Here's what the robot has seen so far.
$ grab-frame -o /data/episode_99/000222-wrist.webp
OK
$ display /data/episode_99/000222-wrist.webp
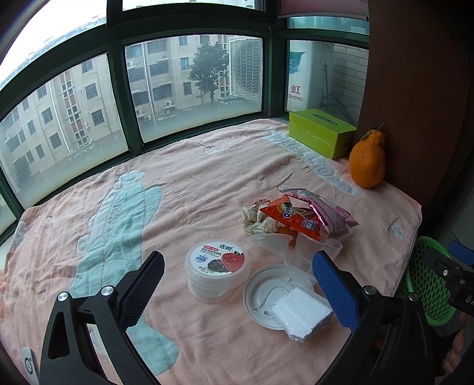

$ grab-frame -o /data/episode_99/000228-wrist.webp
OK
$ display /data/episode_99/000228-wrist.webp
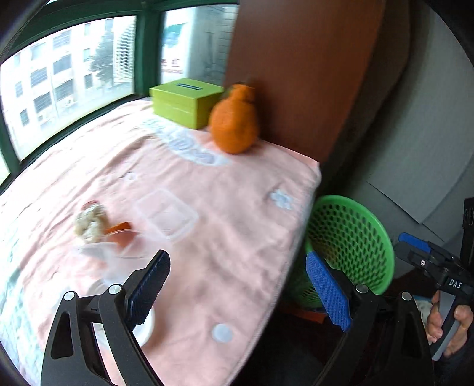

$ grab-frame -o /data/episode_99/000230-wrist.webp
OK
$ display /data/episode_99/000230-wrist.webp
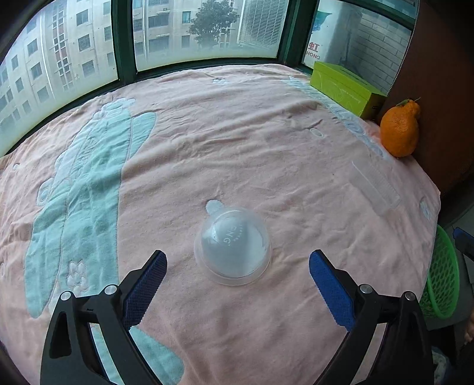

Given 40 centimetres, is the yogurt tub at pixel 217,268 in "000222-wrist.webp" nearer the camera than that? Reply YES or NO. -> YES
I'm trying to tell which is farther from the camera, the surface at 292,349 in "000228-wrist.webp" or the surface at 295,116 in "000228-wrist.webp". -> the surface at 295,116 in "000228-wrist.webp"
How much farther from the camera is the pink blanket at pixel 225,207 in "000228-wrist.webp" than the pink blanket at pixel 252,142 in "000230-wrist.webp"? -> 4.3 centimetres
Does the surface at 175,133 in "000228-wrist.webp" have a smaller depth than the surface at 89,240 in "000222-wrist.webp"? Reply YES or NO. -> NO
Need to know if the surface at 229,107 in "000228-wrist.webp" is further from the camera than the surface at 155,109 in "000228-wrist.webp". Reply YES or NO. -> NO
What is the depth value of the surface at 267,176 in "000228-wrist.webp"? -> 35.0 centimetres
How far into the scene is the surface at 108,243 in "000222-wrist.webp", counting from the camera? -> 29.2 centimetres
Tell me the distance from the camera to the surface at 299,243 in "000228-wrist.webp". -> 26.7 centimetres
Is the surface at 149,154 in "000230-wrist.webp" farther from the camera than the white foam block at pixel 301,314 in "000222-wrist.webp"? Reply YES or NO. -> YES
